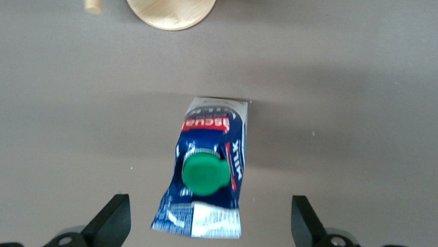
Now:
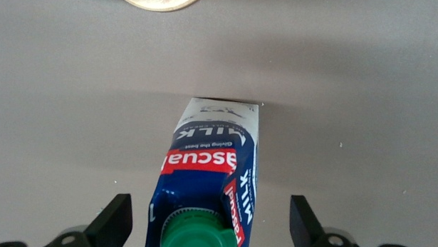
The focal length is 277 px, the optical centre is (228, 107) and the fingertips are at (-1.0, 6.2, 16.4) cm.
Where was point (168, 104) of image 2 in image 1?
[176, 102]
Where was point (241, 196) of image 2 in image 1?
[233, 158]
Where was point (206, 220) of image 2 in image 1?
[211, 156]
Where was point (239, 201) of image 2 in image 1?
[232, 161]
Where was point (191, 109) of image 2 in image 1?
[195, 102]
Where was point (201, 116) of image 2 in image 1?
[204, 104]
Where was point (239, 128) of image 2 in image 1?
[232, 110]
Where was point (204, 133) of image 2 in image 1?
[208, 111]
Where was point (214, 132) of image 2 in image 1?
[214, 110]
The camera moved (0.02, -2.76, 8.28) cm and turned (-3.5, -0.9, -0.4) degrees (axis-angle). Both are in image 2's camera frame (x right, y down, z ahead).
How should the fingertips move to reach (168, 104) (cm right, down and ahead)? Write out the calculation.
Same point in image 1: (176, 102)
Lens distortion: small
With the camera's turn undone = (176, 102) rotated by (3.5, 0.9, 0.4) degrees = (180, 85)
Shift in y = 85 - 104 = -19 px
Pixels from centre = 85 - 107 = -22 px
Depth = (focal length × move down - pixels from centre × move ahead) / shift = (277 × (-2.76) - (-22) × 8.28) / (-19) = (-764.52 - (-182.16)) / (-19) = -582.36 / (-19) = 30.7 cm
Right of the camera = (x - centre x) × depth / focal length = (168 - 228) × 30.7 / 277 = -6.6 cm
Down from the camera = (y - centre y) × depth / focal length = (104 - 107) × 30.7 / 277 = -0.3 cm
Offset = (right, down, depth) - fingertips = (-6.6, -0.3, 30.7) - (-1.0, 6.2, 16.4) = (-5.6, -6.5, 14.3) cm
If I closed now, would that point be between the fingertips? no
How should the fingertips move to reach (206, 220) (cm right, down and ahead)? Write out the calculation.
Same point in image 1: (211, 156)
Lens distortion: small
With the camera's turn undone = (211, 156) rotated by (3.5, 0.9, 0.4) degrees = (215, 139)
Shift in y = 139 - 220 = -81 px
Pixels from centre = 139 - 107 = 32 px
Depth = (focal length × move down - pixels from centre × move ahead) / shift = (277 × (-2.76) - 32 × 8.28) / (-81) = (-764.52 - 264.96) / (-81) = -1029.48 / (-81) = 12.7 cm
Right of the camera = (x - centre x) × depth / focal length = (206 - 228) × 12.7 / 277 = -1.0 cm
Down from the camera = (y - centre y) × depth / focal length = (220 - 107) × 12.7 / 277 = 5.2 cm
Offset = (right, down, depth) - fingertips = (-1.0, 5.2, 12.7) - (-1.0, 6.2, 16.4) = (0.0, -1.0, -3.7) cm
If I closed now, would that point be between the fingertips? maybe
